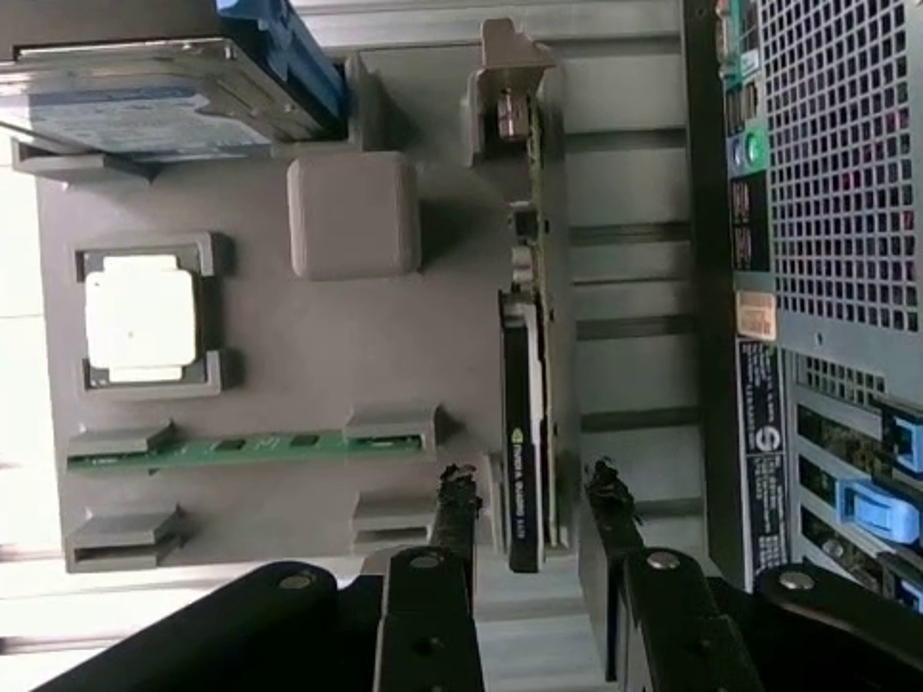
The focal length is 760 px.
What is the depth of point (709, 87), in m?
0.301
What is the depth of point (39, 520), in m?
0.317
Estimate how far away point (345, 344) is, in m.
0.313
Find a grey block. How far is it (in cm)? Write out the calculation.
Location: (355, 217)
Edge pixels: (289, 218), (417, 213)
Apparent size = √((417 − 289)² + (218 − 213)²) = 128 px
Actual size ≈ 2.9 cm
Depth = focal length × actual size / apparent size = 760 × 2.9 / 128 = 17.2 cm
